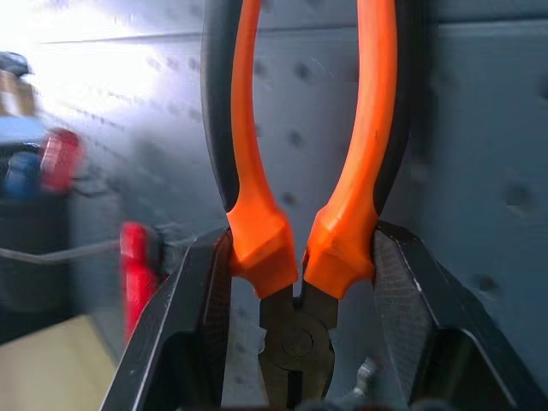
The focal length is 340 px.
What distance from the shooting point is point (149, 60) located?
0.667ft

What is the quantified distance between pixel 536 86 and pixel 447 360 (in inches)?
2.56

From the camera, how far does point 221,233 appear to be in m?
0.09

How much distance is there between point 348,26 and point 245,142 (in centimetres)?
5.7

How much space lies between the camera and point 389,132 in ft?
0.26

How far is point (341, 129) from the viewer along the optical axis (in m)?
0.11

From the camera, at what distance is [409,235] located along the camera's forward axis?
82 mm

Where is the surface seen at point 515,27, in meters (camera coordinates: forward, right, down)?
(0.077, 0.057, -0.041)

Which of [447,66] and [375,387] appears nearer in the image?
[447,66]

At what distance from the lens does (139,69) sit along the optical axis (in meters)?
0.21

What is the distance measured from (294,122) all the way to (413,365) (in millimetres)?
90

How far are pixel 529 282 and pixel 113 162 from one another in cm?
29.0

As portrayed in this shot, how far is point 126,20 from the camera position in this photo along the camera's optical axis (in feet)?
0.71

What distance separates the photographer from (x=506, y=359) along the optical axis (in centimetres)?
5.7

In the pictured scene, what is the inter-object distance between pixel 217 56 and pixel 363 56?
36 millimetres

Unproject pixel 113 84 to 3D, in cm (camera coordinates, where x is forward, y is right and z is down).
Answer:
(25.3, -11.8, -9.2)

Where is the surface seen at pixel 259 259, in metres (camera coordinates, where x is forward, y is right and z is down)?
(0.084, -0.002, 0.013)

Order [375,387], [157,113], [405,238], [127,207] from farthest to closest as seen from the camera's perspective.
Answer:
[127,207]
[157,113]
[375,387]
[405,238]

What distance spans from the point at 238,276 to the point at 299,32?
0.286 feet

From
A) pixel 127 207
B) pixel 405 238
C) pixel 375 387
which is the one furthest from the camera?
pixel 127 207

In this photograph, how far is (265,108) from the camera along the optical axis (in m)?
0.14

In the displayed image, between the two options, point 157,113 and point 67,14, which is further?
point 67,14

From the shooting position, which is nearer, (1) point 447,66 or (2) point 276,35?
(1) point 447,66
